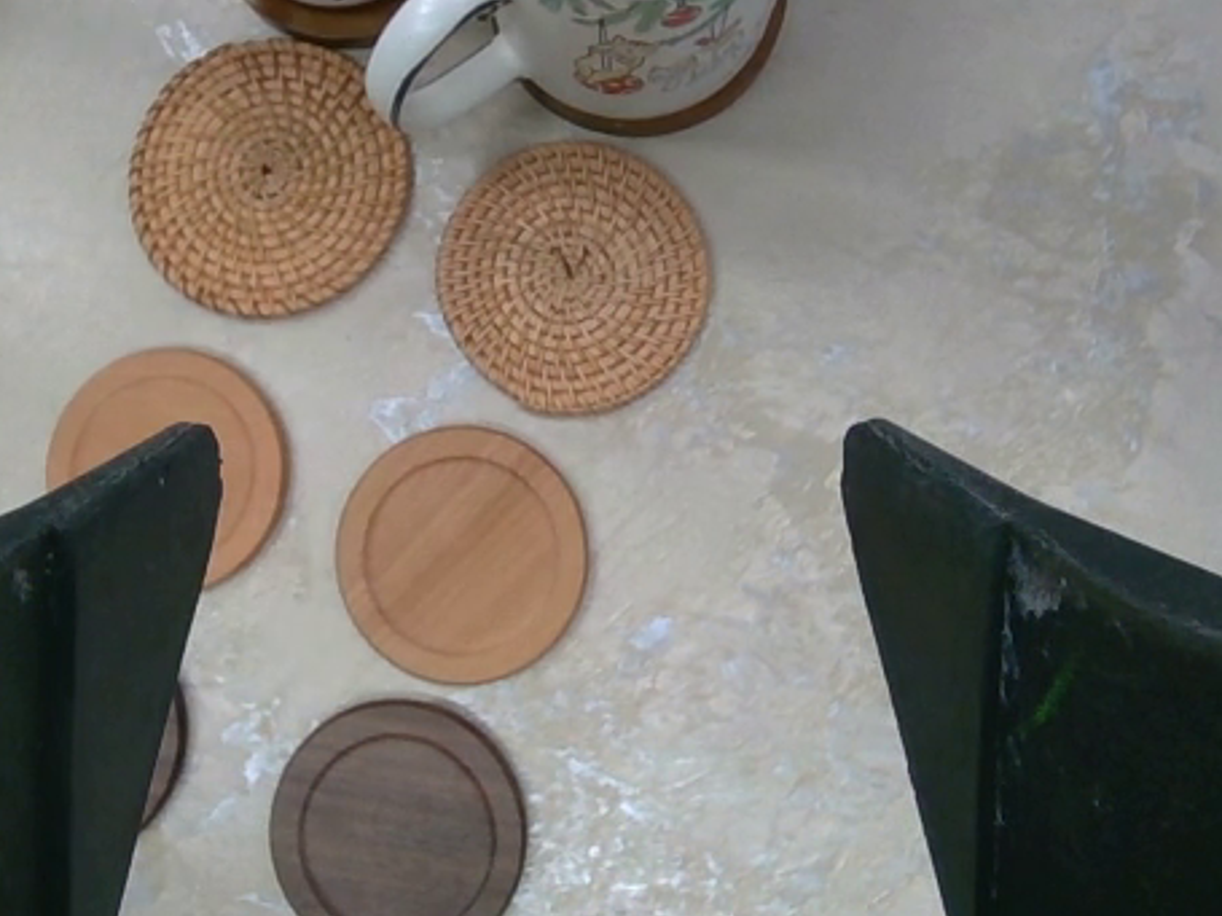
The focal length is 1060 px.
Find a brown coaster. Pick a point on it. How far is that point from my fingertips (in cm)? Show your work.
Where the fingertips would meet: at (528, 440), depth ~ 15.0 cm
Brown coaster: at (576, 259), depth ~ 38.2 cm
Ahead = object depth - fingertip depth = 38.2 - 15.0 = 23.2 cm
Right of the fingertips ~ 1.6 cm
Down from the fingertips ~ -4.1 cm
Straight-line distance = sqrt(ahead**2 + right**2 + down**2) = sqrt(23.2**2 + 1.6**2 + (-4.1)**2) = 23.6 cm
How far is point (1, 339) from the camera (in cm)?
40.1
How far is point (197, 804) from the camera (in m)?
0.38
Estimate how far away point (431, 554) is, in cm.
37.5
